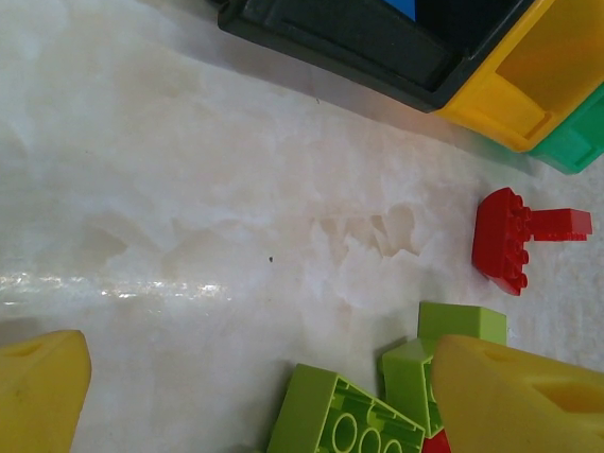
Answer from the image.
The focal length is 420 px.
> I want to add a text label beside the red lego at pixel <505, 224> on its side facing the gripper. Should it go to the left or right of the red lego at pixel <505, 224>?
left
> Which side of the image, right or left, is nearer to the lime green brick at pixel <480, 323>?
right
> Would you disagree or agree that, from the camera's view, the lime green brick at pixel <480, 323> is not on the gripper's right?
disagree
